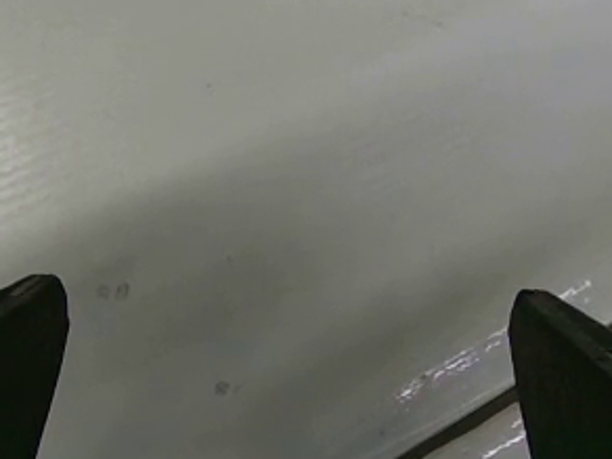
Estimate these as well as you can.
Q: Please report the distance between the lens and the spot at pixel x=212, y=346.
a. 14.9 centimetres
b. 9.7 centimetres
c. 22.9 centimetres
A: c
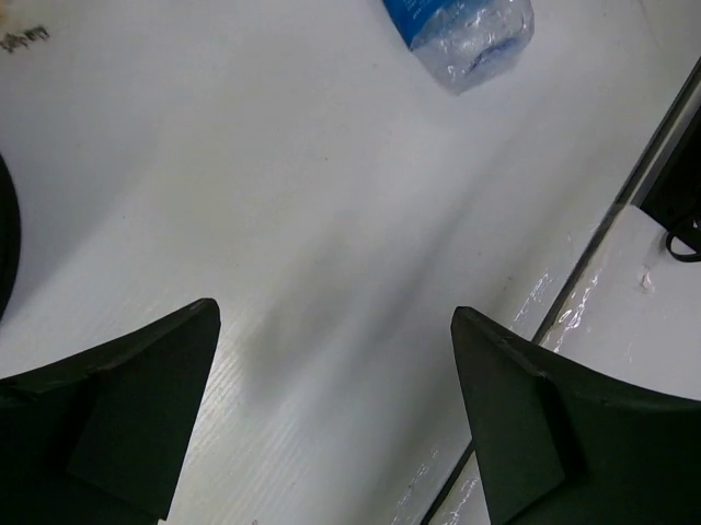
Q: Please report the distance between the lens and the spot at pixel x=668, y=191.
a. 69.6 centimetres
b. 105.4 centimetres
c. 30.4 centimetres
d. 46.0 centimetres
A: c
